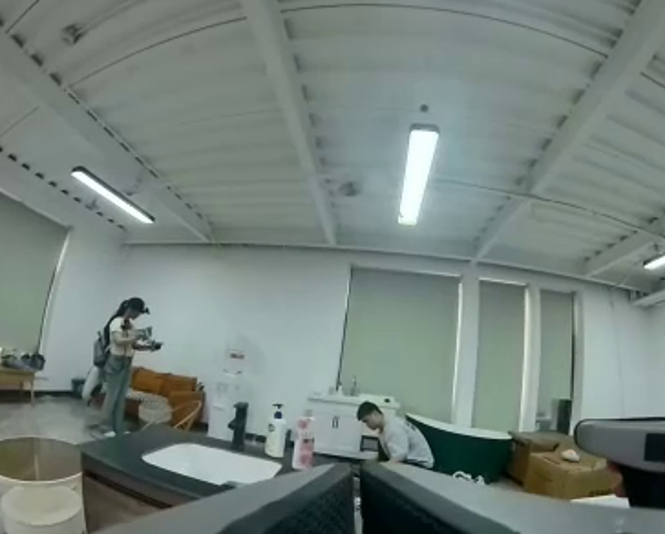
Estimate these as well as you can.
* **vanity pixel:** x=172, y=465
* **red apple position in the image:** no red apple in this image
